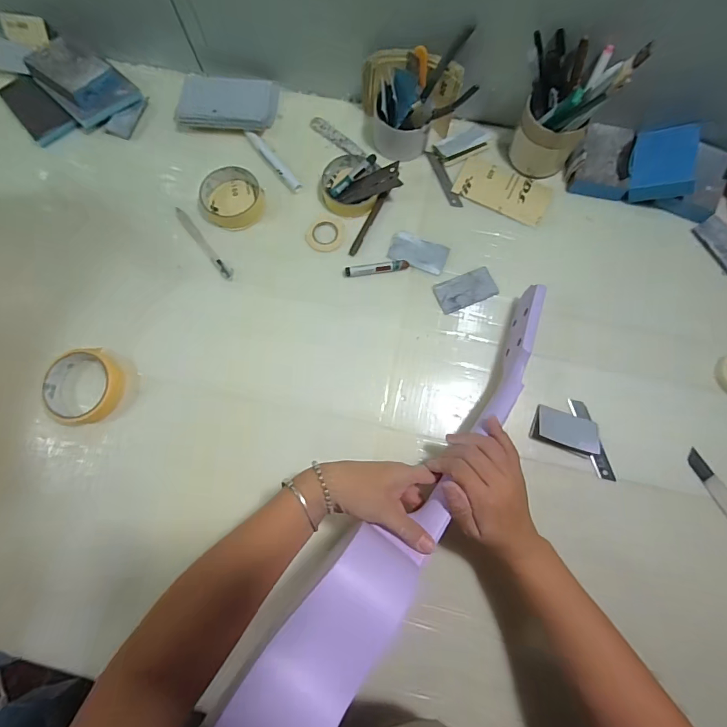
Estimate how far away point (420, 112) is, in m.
0.47
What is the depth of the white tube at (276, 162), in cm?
55.3
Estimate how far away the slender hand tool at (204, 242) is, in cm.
53.1
